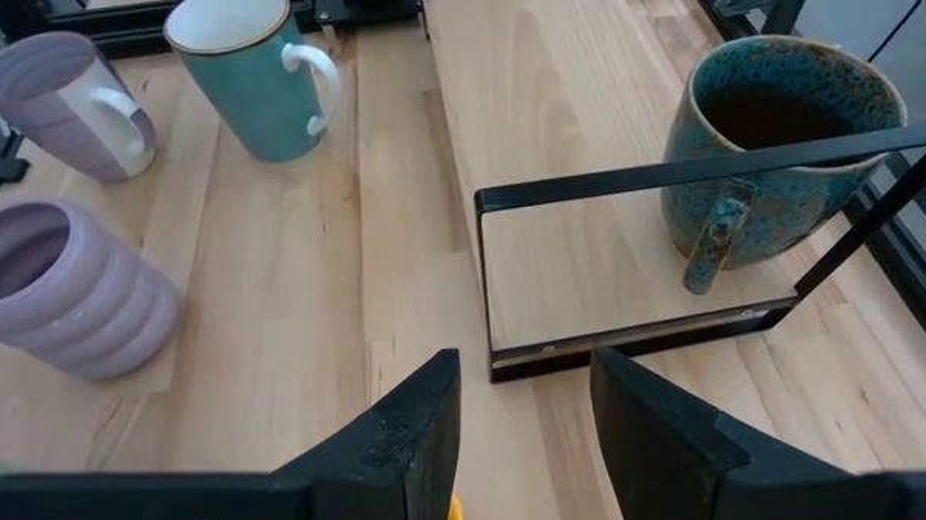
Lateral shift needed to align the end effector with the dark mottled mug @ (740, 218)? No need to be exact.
Right 10 cm
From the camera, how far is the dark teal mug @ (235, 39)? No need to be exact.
37 cm
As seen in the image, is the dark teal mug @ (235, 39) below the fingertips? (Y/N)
N
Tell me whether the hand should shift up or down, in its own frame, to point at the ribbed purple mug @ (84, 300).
Down
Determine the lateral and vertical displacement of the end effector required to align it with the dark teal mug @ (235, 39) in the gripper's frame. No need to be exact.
Left 20 cm, up 9 cm
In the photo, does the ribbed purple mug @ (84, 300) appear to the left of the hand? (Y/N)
Y
